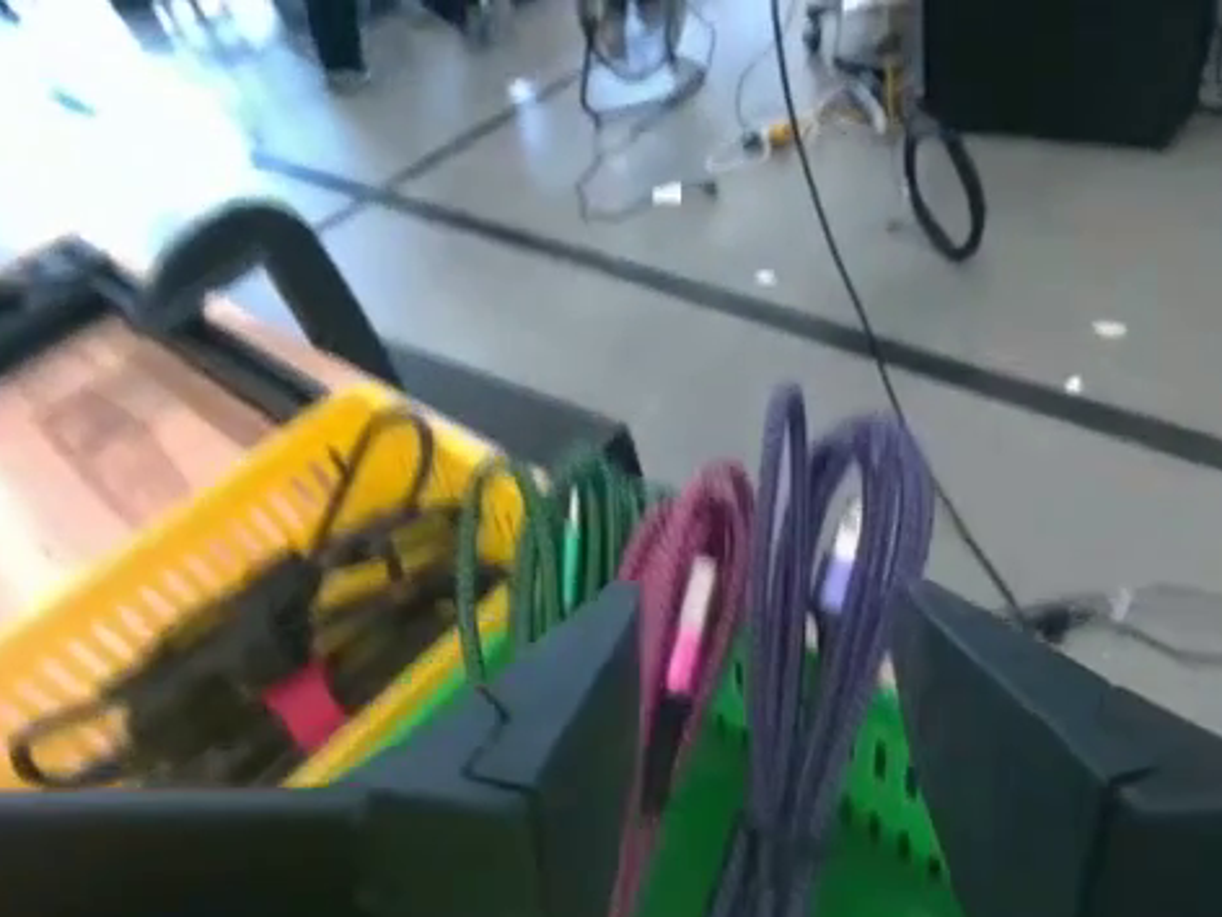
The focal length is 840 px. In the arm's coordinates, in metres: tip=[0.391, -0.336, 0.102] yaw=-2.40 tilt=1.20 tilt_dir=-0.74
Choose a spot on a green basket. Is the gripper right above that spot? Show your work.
Green basket: pixel (894, 843)
Going straight down, the gripper lands at: (816, 787)
Gap right in the picture: about 0.012 m
Gap up in the picture: about 0.010 m (as if seen from straight overhead; perspective puts the point's pixel below the landing spot)
Picture right, in the arm's axes = (cos(yaw), sin(yaw)) = (cos(-2.40), sin(-2.40)) = (-0.737, -0.675)
Picture up, in the arm's axes = (-sin(yaw), cos(yaw)) = (0.675, -0.737)
Move = gap right * picture right + gap up * picture up = 0.012 * (-0.737, -0.675) + 0.010 * (0.675, -0.737) = (-0.002, -0.015) m
New position = tip + move = (0.391, -0.336) + (-0.002, -0.015) = (0.389, -0.351) m
Length of the move = sqrt((-0.002)^2 + (-0.015)^2) = 0.015 m
Lined up (within 0.02 m)? 0.015 < 0.02, so yes
